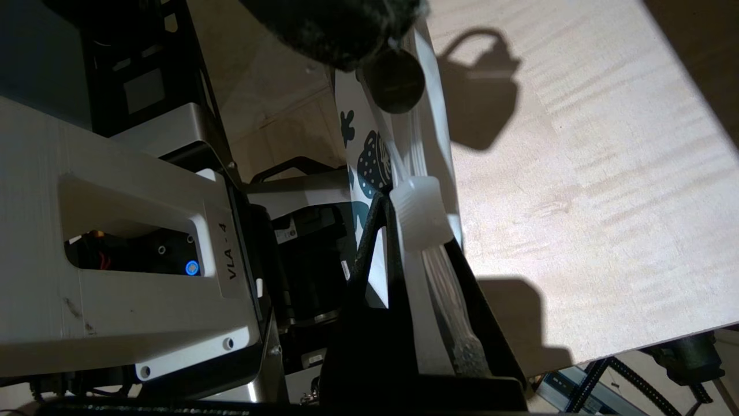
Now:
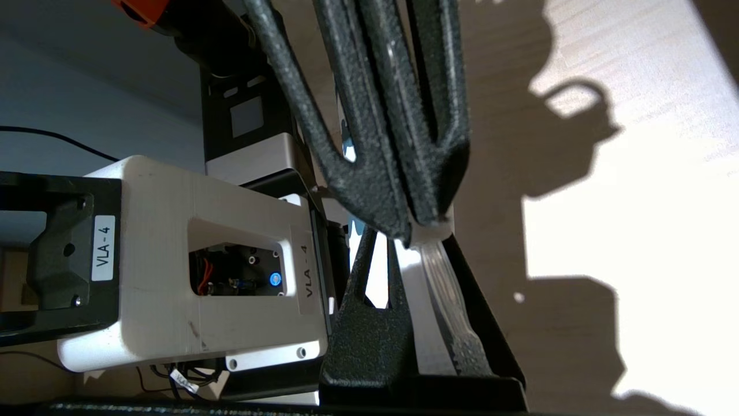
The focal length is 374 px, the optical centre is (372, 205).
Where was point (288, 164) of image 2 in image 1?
[198, 136]
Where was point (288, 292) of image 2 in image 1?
[206, 273]
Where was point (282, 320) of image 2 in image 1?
[199, 303]
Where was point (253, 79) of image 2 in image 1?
[148, 48]
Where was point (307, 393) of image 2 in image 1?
[234, 389]
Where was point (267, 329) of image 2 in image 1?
[180, 312]
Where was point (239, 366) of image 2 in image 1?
[153, 373]
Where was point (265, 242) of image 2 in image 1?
[173, 219]
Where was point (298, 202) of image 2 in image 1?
[212, 177]
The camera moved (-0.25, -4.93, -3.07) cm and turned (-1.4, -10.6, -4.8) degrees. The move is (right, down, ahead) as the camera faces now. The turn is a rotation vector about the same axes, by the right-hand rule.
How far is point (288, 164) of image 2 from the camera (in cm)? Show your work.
Same point in image 1: (198, 136)
Lens distortion: small
With the camera's turn undone = (198, 136) rotated by (1.4, 10.6, 4.8) degrees = (282, 120)
Shift in y = 120 - 164 = -44 px
Pixels from centre = 120 - 205 = -85 px
Depth = (focal length * move down - pixels from centre * move ahead) / shift = (374 * (-4.93) - (-85) * (-3.07)) / (-44) = (-1843.82 - 260.95) / (-44) = -2104.77 / (-44) = 47.8 cm
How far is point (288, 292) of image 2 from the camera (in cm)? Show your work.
Same point in image 1: (206, 273)
Lens distortion: small
With the camera's turn undone = (206, 273) rotated by (1.4, 10.6, 4.8) degrees = (279, 249)
Shift in y = 249 - 292 = -43 px
Pixels from centre = 249 - 205 = 44 px
Depth = (focal length * move down - pixels from centre * move ahead) / shift = (374 * (-4.93) - 44 * (-3.07)) / (-43) = (-1843.82 - (-135.08)) / (-43) = -1708.74 / (-43) = 39.7 cm
